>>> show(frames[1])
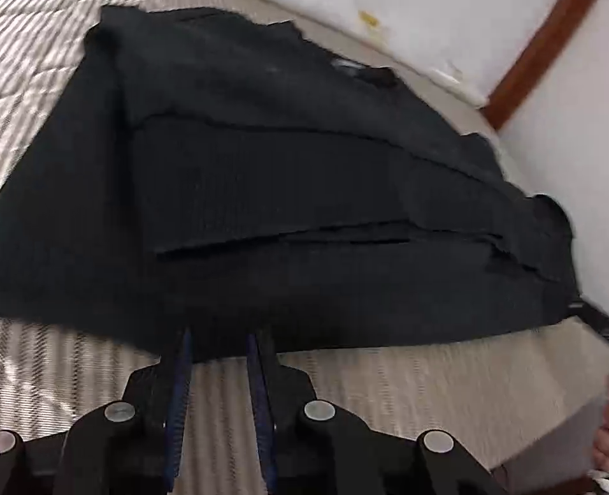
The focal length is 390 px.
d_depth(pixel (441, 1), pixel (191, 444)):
45 centimetres
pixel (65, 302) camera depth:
13 centimetres
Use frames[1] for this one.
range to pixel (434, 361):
24 centimetres
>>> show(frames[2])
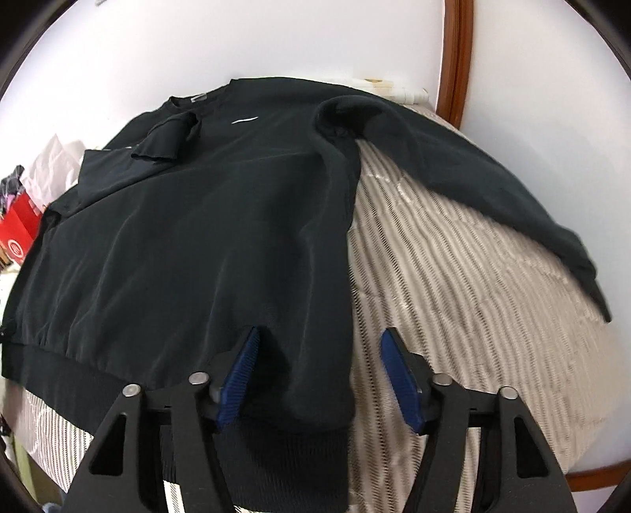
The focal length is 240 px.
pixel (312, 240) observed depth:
16 centimetres
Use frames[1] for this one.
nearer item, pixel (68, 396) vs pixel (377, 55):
pixel (68, 396)
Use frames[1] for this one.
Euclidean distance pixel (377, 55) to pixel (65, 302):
64 centimetres
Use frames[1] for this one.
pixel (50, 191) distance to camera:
14 centimetres
